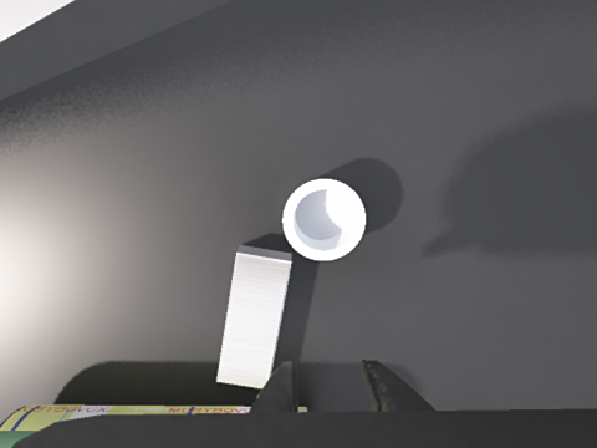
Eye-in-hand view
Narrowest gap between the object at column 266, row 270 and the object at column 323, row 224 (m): 0.006 meters
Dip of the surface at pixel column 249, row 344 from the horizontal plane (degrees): 0 degrees
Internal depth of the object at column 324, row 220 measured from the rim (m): 0.014 meters
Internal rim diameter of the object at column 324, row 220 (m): 0.025 meters
